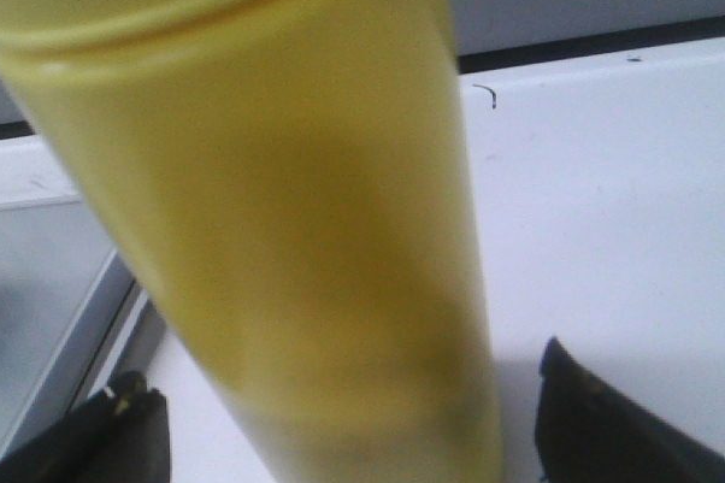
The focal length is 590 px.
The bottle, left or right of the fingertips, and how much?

left 0.5 inches

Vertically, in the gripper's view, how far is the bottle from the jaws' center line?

up 2.4 inches

